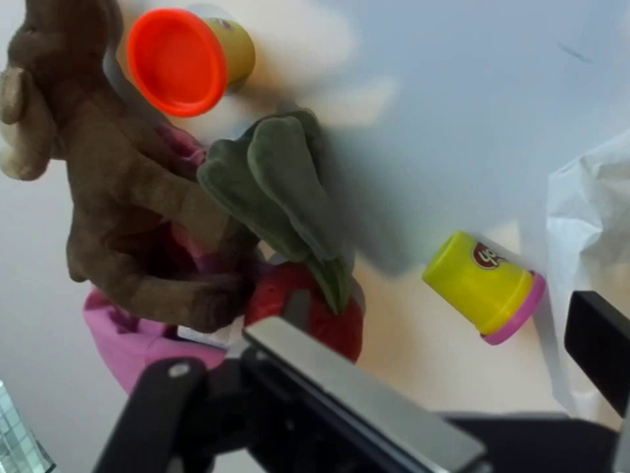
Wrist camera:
What's the camera's distance to the brown plush toy located at (118, 163)?
a) 27.5 centimetres
b) 101.3 centimetres
c) 52.8 centimetres
=> a) 27.5 centimetres
Does the gap between the lens and the yellow can located at (474, 286) exceed 10 centimetres?
a) Yes
b) No
=> a) Yes
Which is at a greater distance from the camera, the surface at (323, 405) or the orange-red lid located at (177, 62)?
a) the orange-red lid located at (177, 62)
b) the surface at (323, 405)
=> a) the orange-red lid located at (177, 62)
